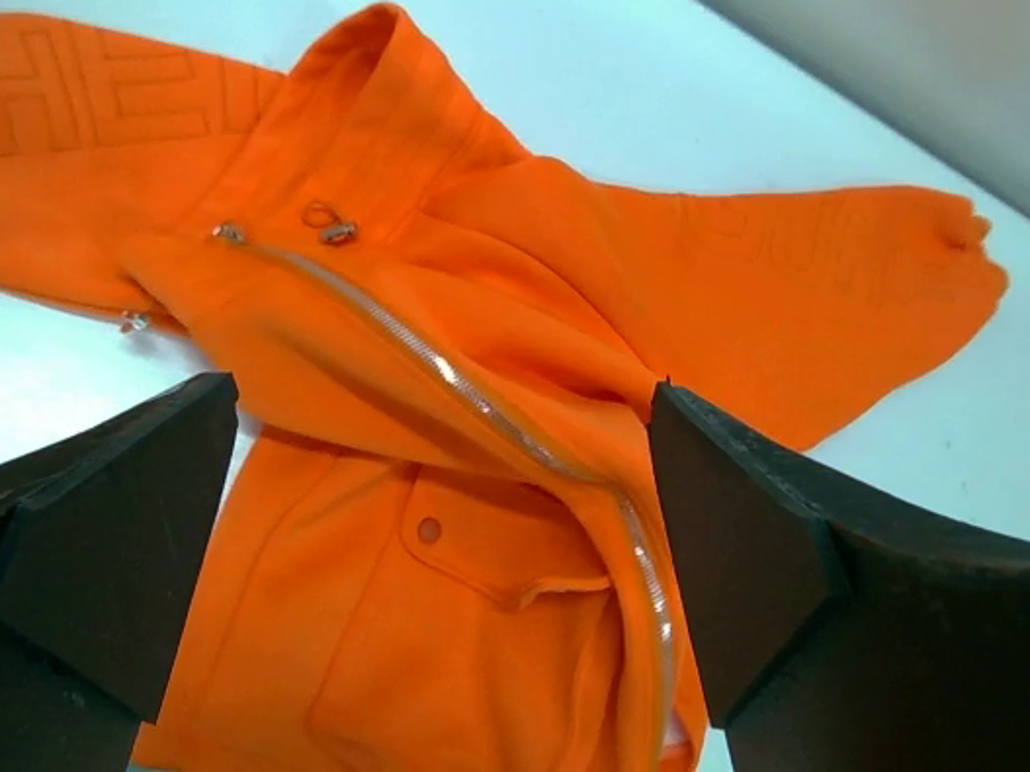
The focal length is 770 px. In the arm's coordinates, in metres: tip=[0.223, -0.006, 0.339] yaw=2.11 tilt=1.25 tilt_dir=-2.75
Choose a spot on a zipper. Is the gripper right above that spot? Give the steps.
Zipper: pixel (489, 409)
Spot straight below the gripper: (236, 509)
Error right in the picture ≈ 0.102 m
Error up in the picture ≈ 0.044 m
Picture right, in the arm's axes = (cos(yaw), sin(yaw)) = (cos(2.11), sin(2.11)) = (-0.513, 0.858)
Picture up, in the arm's axes = (-sin(yaw), cos(yaw)) = (-0.858, -0.513)
Move = error right * picture right + error up * picture up = 0.102 * (-0.513, 0.858) + 0.044 * (-0.858, -0.513) = (-0.090, 0.065) m
Goal = tip + move = (0.223, -0.006) + (-0.090, 0.065) = (0.133, 0.059) m
Distance to move = sqrt((-0.090)^2 + 0.065^2) = 0.111 m
Lined up (within 0.02 m)? 0.111 >= 0.02, so no
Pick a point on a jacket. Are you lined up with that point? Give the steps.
Jacket: pixel (432, 599)
Spot straight below the gripper: (236, 509)
Error right in the picture ≈ 0.120 m
Error up in the picture ≈ -0.047 m
Picture right, in the arm's axes = (cos(yaw), sin(yaw)) = (cos(2.11), sin(2.11)) = (-0.513, 0.858)
Picture up, in the arm's axes = (-sin(yaw), cos(yaw)) = (-0.858, -0.513)
Move = error right * picture right + error up * picture up = 0.120 * (-0.513, 0.858) + (-0.047) * (-0.858, -0.513) = (-0.021, 0.127) m
Goal = tip + move = (0.223, -0.006) + (-0.021, 0.127) = (0.202, 0.121) m
Distance to move = sqrt((-0.021)^2 + 0.127^2) = 0.129 m
Lined up (within 0.02 m)? 0.129 >= 0.02, so no
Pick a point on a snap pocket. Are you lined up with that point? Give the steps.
Snap pocket: pixel (427, 530)
Spot straight below the gripper: (236, 509)
Error right in the picture ≈ 0.113 m
Error up in the picture ≈ -0.007 m
Picture right, in the arm's axes = (cos(yaw), sin(yaw)) = (cos(2.11), sin(2.11)) = (-0.513, 0.858)
Picture up, in the arm's axes = (-sin(yaw), cos(yaw)) = (-0.858, -0.513)
Move = error right * picture right + error up * picture up = 0.113 * (-0.513, 0.858) + (-0.007) * (-0.858, -0.513) = (-0.052, 0.101) m
Goal = tip + move = (0.223, -0.006) + (-0.052, 0.101) = (0.171, 0.095) m
Distance to move = sqrt((-0.052)^2 + 0.101^2) = 0.114 m
Lined up (within 0.02 m)? 0.114 >= 0.02, so no
